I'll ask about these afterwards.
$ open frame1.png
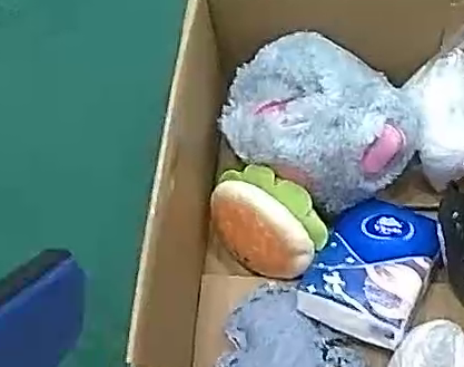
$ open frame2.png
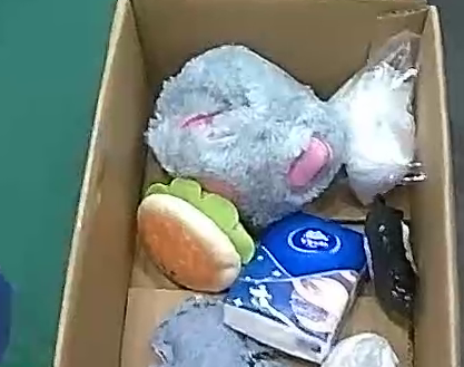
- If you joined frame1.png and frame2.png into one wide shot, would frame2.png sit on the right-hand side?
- Yes.
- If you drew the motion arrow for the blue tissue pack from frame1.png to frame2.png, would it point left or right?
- Left.
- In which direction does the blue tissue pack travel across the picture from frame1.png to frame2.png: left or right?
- Left.
